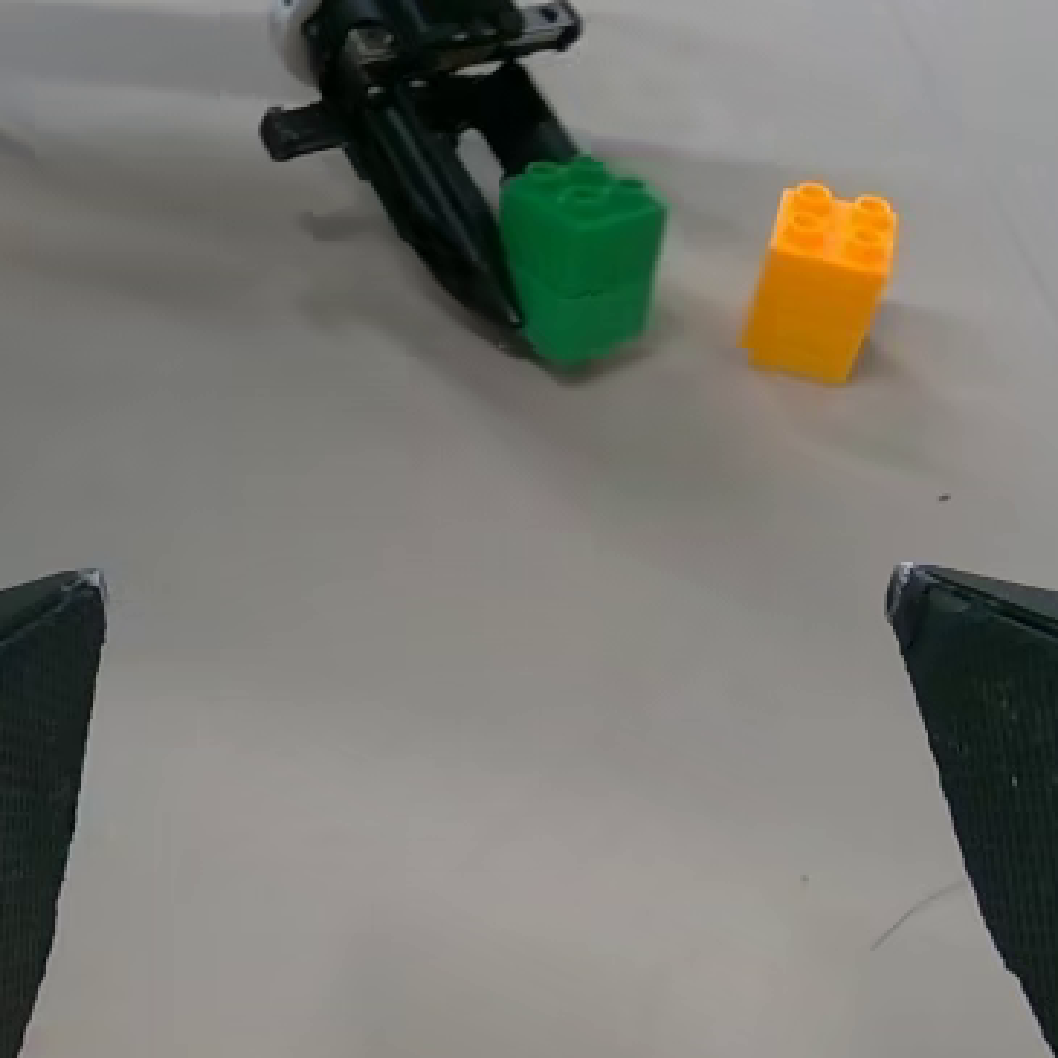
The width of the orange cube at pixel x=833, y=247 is 30 millimetres.
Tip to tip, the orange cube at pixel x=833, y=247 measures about 48 millimetres.
